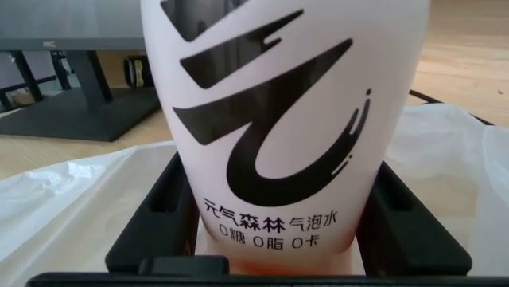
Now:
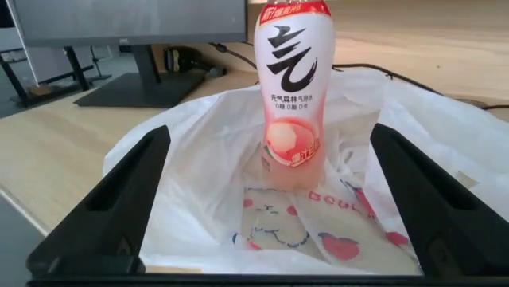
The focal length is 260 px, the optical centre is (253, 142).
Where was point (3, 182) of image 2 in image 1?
out of view
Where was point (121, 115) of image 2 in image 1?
[36, 151]
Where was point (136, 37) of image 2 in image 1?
[66, 41]
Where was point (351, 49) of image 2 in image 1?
hidden
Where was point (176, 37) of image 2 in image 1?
[120, 41]
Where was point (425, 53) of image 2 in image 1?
[484, 71]
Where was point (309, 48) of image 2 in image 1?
[343, 53]
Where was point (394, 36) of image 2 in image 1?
[435, 46]
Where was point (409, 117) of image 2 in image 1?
out of view
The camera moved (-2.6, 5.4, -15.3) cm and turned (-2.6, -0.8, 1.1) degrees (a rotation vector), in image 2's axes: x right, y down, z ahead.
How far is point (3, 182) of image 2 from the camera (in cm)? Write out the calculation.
Match in image 1: out of view, so can't triangulate
Depth ≈ 33.7 cm
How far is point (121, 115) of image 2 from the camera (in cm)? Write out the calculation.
Match in image 1: (36, 151)
Lens distortion: small
With the camera's turn undone = (36, 151) rotated by (2.6, 0.8, -1.1) degrees = (42, 143)
Parallax in x = 42 − 121 = -79 px
Pixels from centre = 42 − 253 = -211 px
Depth = (focal length × move right − pixels from centre × move ahead) / parallax = (260 × (-2.6) − (-211) × (-15.3)) / (-79) = (-676 − 3228.3) / (-79) = -3904.3 / (-79) = 49.4 cm
